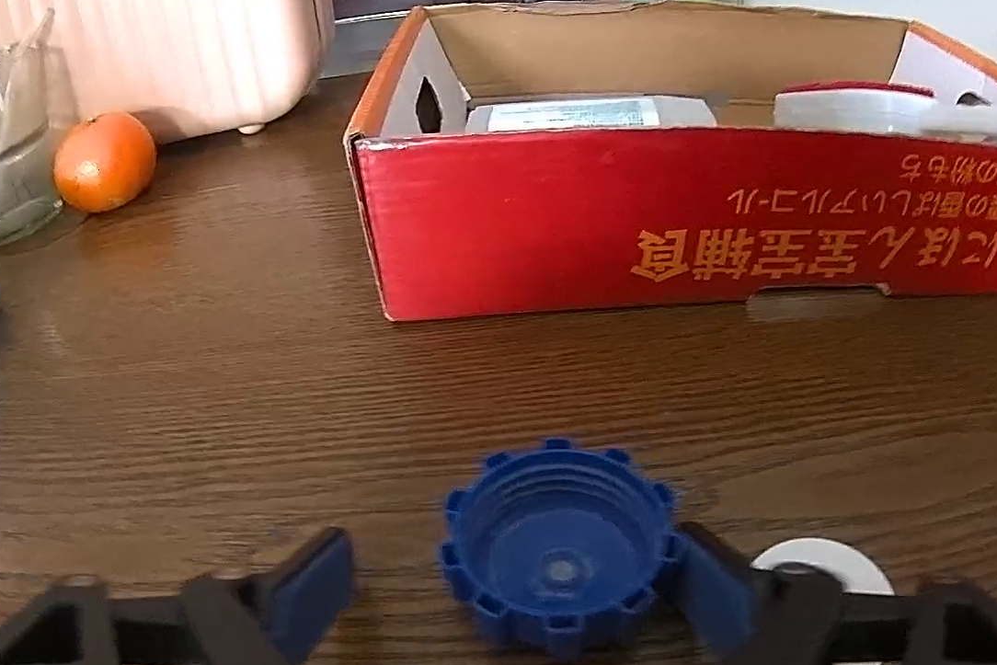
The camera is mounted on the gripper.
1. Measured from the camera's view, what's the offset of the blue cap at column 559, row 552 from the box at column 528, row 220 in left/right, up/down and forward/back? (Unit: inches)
Right by 0.2 inches, down by 3.5 inches, back by 2.5 inches
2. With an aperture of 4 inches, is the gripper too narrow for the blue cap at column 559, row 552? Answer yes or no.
No
